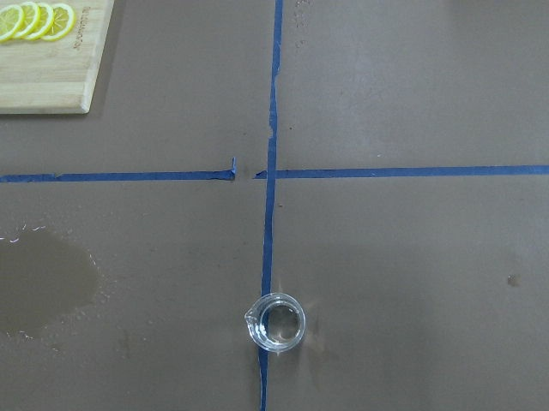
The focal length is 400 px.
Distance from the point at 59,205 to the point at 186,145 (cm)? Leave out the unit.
16.7

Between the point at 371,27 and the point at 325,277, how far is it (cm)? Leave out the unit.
31.4

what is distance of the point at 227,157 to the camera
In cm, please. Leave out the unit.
46.3

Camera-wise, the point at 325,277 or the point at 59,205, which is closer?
point at 325,277

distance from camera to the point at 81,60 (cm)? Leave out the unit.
50.9

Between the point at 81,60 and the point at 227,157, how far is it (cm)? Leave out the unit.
23.8

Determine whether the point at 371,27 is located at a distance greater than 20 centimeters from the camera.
yes

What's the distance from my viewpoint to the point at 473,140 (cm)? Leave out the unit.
43.4

